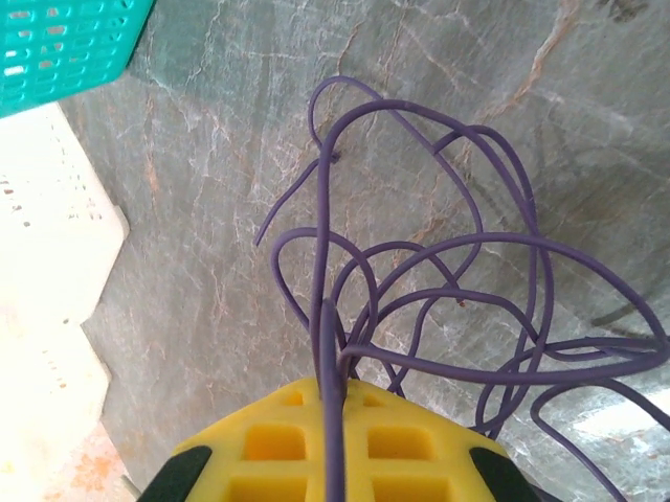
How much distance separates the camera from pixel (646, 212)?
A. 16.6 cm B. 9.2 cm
B. 9.2 cm
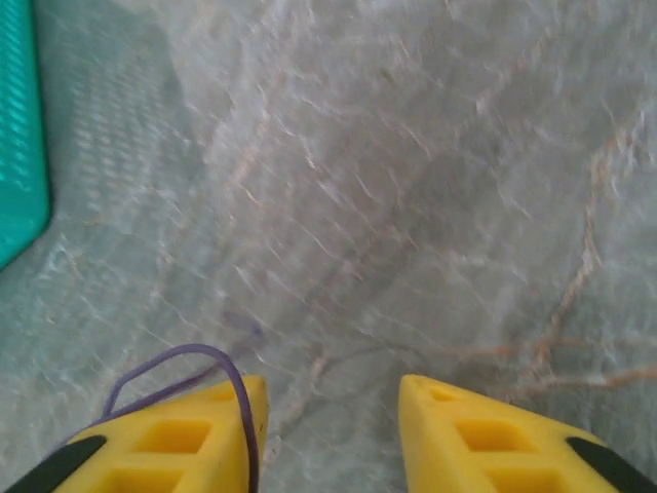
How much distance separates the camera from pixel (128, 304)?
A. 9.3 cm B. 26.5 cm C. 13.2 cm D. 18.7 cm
D. 18.7 cm
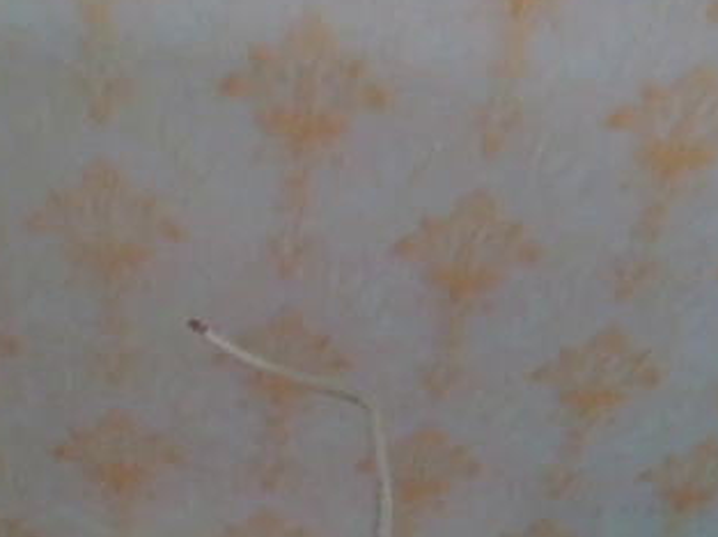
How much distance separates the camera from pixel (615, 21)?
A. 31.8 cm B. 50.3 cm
A. 31.8 cm
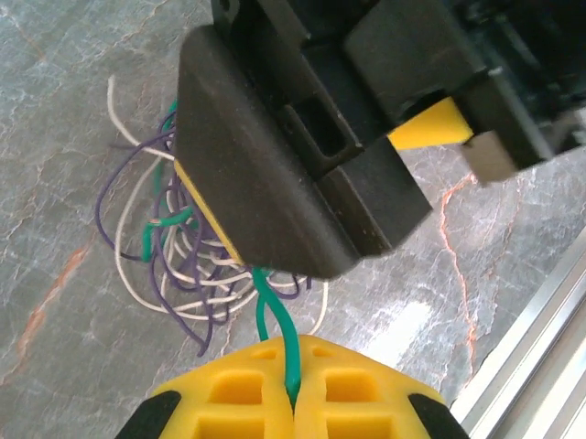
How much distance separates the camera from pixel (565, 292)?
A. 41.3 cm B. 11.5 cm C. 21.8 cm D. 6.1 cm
C. 21.8 cm
